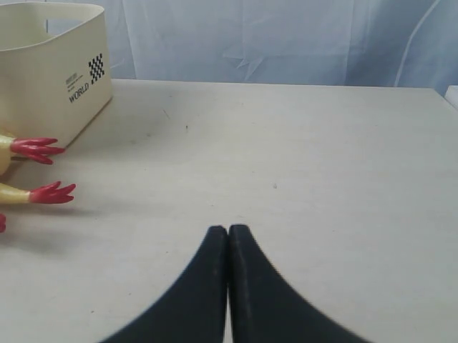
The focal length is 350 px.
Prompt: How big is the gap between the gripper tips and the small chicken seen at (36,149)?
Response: 29.3 cm

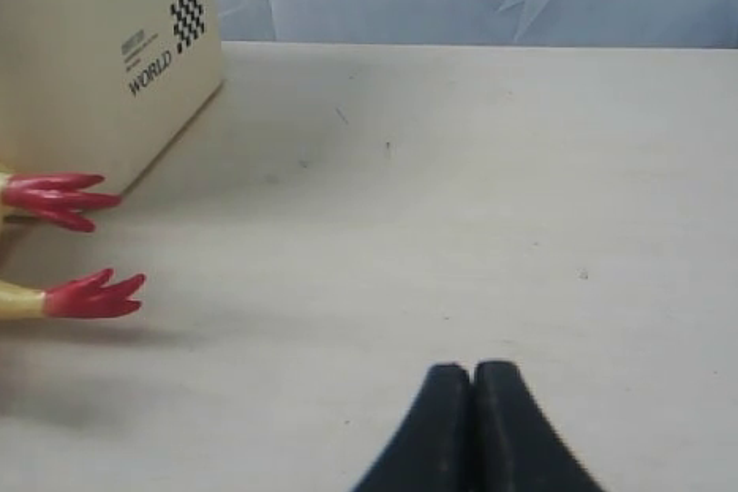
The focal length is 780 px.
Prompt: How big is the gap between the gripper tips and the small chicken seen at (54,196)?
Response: 28.8 cm

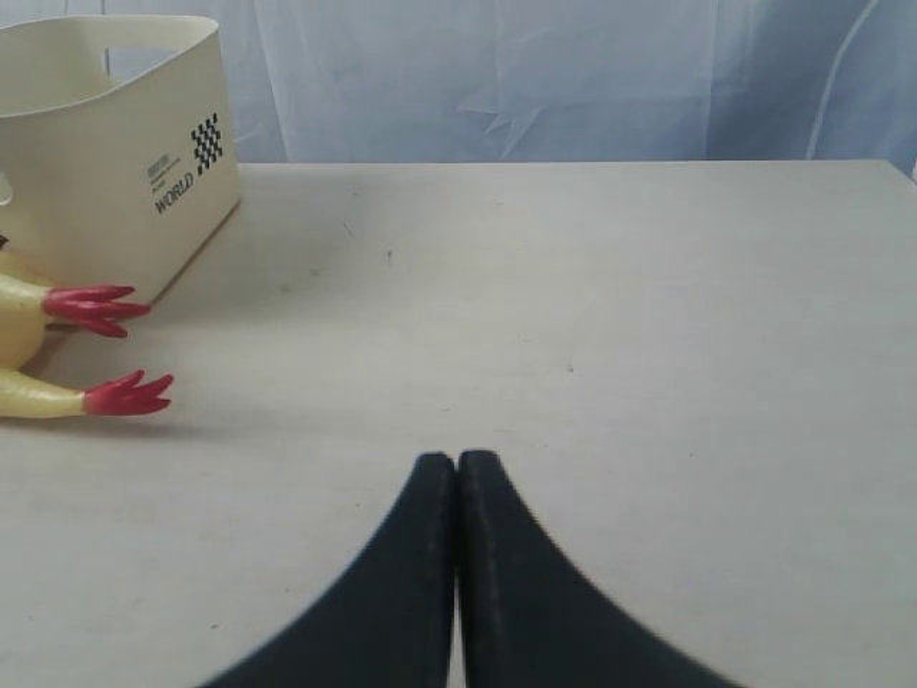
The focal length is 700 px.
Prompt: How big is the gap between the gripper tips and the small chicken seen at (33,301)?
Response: 31.4 cm

